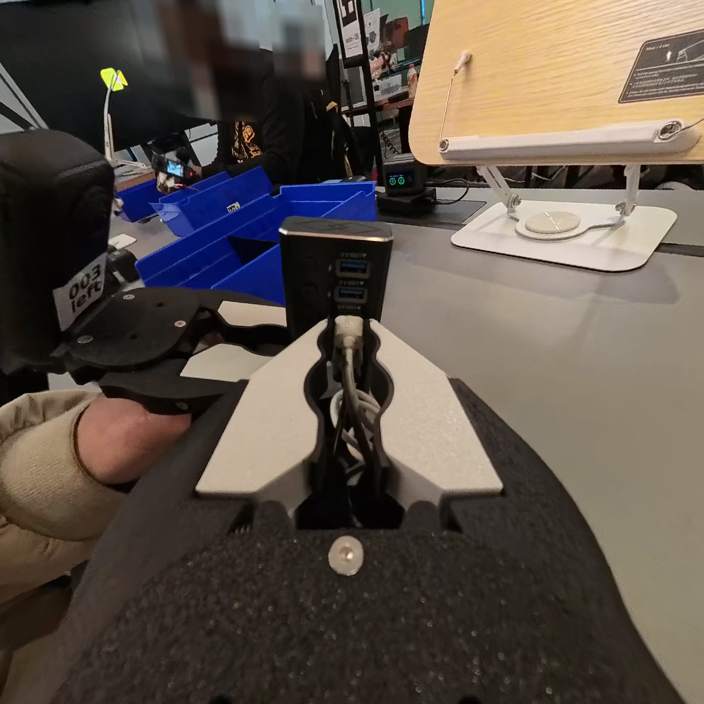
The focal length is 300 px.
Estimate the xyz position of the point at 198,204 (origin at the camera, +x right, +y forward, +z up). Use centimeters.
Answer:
(-40.6, 78.3, 39.1)

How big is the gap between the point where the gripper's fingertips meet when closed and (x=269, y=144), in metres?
1.17

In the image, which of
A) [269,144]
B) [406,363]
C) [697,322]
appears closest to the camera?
[406,363]

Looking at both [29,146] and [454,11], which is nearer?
[29,146]

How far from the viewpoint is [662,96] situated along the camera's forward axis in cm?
22.8

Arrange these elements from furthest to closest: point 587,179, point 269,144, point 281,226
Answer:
1. point 587,179
2. point 269,144
3. point 281,226

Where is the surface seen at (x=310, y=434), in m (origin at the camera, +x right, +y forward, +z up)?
(-0.011, 0.076, -0.021)

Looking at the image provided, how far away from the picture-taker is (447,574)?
0.155 ft

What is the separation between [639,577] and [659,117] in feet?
1.06

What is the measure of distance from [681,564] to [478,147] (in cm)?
35.7

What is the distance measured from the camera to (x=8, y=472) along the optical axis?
0.17m

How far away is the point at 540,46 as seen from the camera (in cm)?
27.7

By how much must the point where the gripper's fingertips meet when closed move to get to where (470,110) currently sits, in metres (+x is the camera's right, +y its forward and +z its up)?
(0.133, 0.177, 0.254)

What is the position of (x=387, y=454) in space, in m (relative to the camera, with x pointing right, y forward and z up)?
(0.009, 0.071, -0.025)

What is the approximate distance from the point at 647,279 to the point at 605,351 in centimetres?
12.0

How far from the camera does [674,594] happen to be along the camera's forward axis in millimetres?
141

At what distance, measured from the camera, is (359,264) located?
0.14 m

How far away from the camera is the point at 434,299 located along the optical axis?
35.5cm

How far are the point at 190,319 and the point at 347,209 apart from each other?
0.28 metres

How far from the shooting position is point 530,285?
1.089 feet

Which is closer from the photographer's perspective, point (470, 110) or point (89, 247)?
point (89, 247)

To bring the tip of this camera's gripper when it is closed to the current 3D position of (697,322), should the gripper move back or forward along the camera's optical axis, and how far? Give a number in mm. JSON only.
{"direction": "forward", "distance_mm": 95}

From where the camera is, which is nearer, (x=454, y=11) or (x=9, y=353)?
(x=9, y=353)

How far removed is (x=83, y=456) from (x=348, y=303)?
17.9 cm

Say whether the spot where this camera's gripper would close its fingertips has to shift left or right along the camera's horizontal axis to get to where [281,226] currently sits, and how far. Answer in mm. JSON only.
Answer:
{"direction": "left", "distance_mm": 31}

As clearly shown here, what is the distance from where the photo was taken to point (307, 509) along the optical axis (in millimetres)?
207

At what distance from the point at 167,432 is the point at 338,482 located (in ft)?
0.39
